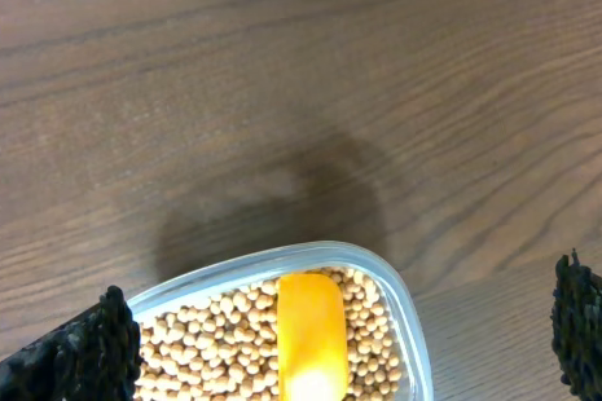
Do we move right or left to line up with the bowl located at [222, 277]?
left
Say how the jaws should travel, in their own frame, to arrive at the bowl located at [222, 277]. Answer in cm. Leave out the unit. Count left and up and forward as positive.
+5.2, -6.1, +8.8
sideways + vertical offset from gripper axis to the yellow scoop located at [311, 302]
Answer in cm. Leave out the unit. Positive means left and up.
+0.8, -6.4
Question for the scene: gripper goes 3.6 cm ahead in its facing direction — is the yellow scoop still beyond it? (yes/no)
yes
